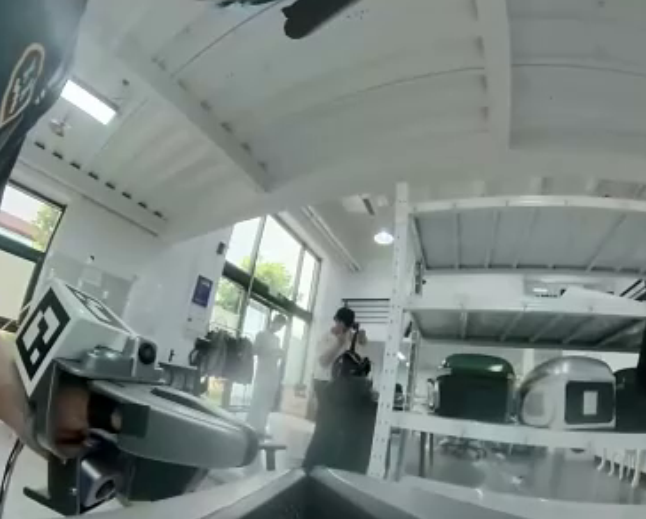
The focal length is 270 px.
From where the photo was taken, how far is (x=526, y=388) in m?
0.79

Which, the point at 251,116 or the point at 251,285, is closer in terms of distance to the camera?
the point at 251,116

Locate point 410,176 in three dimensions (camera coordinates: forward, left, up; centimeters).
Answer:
(198.3, -63.8, 62.5)

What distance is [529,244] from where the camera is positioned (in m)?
1.18

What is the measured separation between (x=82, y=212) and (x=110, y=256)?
0.62m

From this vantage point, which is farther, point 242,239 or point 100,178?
point 242,239

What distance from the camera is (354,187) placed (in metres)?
2.15

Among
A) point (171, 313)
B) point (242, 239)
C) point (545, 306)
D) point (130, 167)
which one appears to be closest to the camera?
point (545, 306)

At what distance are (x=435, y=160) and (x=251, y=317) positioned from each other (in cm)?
414.9

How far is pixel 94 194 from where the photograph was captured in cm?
254.9

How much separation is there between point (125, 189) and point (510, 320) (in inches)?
134.87

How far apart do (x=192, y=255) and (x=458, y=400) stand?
158.77 inches

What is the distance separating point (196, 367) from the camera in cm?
345.9

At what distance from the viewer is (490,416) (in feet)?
2.50

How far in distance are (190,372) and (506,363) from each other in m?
3.79

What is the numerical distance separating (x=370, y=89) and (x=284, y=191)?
1.07 meters

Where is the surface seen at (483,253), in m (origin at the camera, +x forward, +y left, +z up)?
(1.338, -0.850, 0.066)

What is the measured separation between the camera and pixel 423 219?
115.5cm

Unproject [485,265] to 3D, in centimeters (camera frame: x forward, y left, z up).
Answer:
(144.1, -93.4, 0.1)

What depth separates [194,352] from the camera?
3580 millimetres

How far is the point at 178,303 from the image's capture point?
356.8 centimetres

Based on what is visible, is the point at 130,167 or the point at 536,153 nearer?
the point at 536,153

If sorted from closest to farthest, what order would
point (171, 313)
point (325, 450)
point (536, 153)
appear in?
point (325, 450) → point (536, 153) → point (171, 313)
